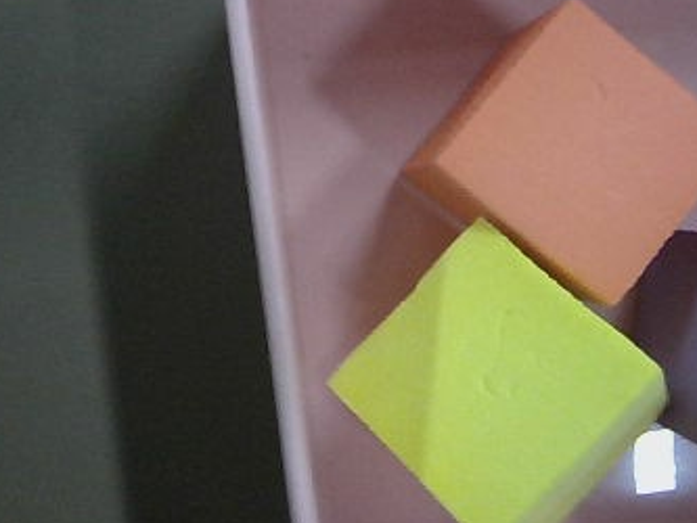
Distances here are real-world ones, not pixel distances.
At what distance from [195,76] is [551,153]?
0.124 meters

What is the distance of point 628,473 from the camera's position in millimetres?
341

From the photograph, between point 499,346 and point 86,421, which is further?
point 86,421

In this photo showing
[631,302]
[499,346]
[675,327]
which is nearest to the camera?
[499,346]

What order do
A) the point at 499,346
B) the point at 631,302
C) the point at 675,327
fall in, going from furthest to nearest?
the point at 631,302
the point at 675,327
the point at 499,346

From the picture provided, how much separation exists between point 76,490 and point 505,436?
0.483ft

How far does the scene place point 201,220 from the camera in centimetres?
32.8

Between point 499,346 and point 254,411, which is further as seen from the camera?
point 254,411

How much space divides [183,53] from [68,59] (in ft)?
0.126

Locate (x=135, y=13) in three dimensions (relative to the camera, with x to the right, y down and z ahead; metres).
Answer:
(-0.072, -0.083, 0.322)

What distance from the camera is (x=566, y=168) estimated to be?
0.903ft

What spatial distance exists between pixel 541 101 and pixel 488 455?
10.0 cm

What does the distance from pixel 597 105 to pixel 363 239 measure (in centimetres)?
9.3

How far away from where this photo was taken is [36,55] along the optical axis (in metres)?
0.320

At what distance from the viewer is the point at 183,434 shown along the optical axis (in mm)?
331

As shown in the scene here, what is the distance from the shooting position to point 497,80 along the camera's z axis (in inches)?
11.15

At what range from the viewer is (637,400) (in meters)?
0.277

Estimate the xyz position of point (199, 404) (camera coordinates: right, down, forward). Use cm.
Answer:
(-5.0, 4.8, 33.1)

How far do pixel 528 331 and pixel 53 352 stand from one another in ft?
0.515

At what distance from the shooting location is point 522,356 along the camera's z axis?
10.77 inches

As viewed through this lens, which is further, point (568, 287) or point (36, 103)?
point (36, 103)

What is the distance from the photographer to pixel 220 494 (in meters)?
0.333

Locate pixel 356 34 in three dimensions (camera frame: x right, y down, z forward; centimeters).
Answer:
(0.3, -7.7, 32.6)
